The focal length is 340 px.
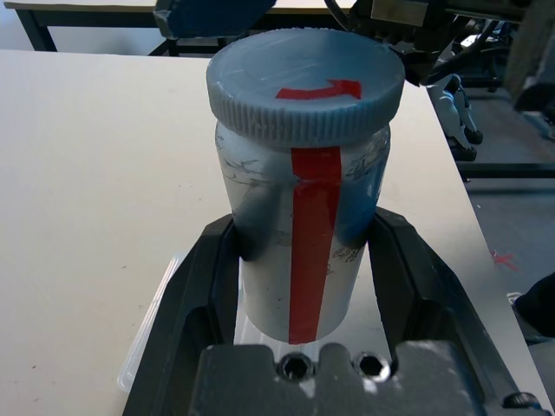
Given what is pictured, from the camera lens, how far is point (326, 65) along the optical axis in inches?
3.32

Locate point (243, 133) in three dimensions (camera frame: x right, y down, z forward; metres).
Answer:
(-0.008, -0.018, 0.079)

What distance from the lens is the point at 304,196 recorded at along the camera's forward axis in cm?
8.7

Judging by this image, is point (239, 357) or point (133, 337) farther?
point (133, 337)

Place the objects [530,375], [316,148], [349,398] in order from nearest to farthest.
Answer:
[349,398]
[316,148]
[530,375]

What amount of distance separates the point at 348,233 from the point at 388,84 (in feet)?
0.142

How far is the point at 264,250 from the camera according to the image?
107 mm

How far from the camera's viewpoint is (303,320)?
127 mm

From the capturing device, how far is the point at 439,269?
8.6 cm

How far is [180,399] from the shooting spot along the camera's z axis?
6.8cm

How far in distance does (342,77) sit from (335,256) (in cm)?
5.3

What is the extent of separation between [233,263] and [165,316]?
3.6 centimetres

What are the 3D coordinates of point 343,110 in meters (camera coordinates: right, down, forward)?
(0.013, -0.021, 0.072)

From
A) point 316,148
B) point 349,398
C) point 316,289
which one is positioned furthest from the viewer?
point 316,289

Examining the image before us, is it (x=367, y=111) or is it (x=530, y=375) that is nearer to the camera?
(x=367, y=111)

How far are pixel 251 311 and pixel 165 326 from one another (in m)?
0.069

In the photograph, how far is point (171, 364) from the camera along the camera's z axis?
68 millimetres

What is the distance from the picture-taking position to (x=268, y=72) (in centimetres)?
8.2

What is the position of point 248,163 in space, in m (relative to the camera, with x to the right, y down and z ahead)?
(-0.008, -0.011, 0.086)

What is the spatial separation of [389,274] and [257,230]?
40mm

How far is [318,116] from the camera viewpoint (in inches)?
2.83

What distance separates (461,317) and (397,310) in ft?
0.063
